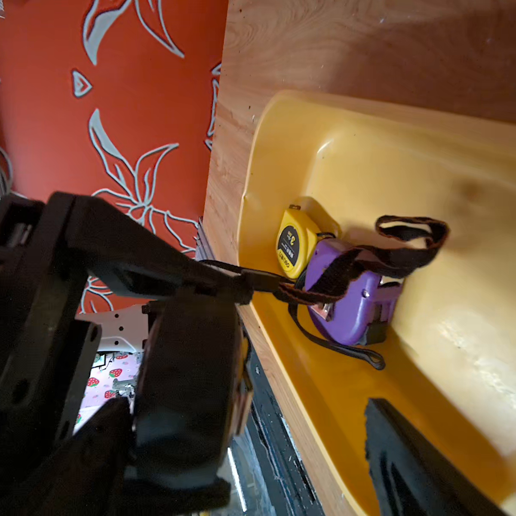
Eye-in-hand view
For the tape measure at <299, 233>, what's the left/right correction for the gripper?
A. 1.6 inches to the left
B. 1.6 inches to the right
B.
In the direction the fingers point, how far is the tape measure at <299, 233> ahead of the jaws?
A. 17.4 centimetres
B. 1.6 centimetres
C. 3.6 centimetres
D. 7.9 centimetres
A.
